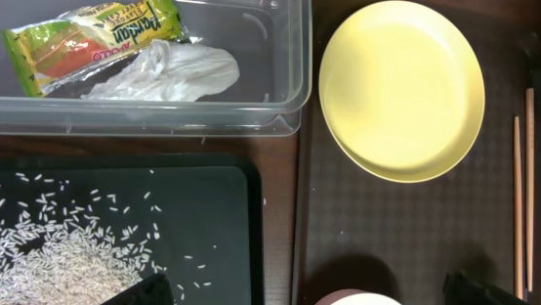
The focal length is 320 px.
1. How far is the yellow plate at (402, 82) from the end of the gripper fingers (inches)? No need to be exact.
12 inches.
